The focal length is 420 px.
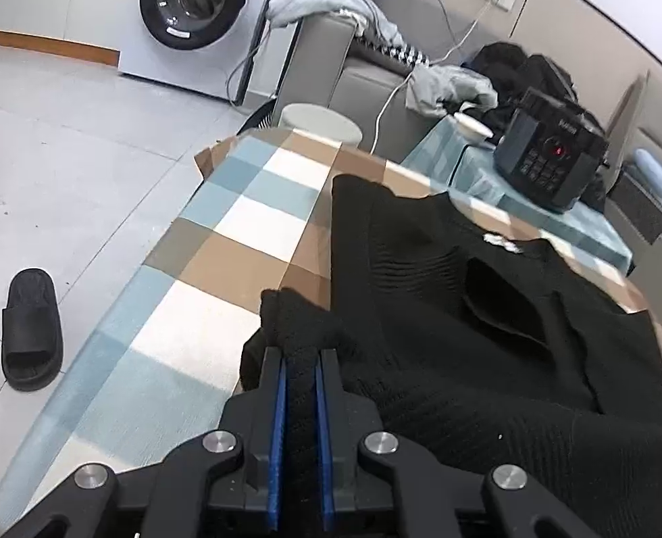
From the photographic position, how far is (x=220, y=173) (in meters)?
0.455

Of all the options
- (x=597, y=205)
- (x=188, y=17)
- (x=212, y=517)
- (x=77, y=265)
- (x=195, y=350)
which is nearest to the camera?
(x=212, y=517)

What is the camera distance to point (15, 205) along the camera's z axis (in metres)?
1.038

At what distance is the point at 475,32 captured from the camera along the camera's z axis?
207.4 centimetres

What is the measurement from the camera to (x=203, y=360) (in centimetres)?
26.9

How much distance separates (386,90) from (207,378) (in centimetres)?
165.4

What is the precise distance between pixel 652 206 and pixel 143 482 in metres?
2.777

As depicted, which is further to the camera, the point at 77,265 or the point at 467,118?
the point at 467,118

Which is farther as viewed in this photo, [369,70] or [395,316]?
[369,70]

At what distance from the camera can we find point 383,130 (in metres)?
1.712

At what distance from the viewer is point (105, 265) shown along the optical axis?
101.3 centimetres

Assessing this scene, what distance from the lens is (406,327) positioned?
1.131 ft

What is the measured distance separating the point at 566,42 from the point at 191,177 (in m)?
2.382

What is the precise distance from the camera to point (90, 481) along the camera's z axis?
6.0 centimetres

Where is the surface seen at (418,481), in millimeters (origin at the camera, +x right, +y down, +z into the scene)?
(17, 39, 69)

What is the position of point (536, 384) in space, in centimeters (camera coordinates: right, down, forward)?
(19.3, 10.7, 34.5)

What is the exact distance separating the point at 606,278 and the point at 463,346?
47.8cm

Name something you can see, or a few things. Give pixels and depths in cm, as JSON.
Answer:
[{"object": "checked cloth", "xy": [231, 228], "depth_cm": 38.8}, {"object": "black cooker", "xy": [548, 160], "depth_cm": 101.4}, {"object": "grey sofa", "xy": [379, 59], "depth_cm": 173.6}, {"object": "black knit garment", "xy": [474, 315], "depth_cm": 39.1}]
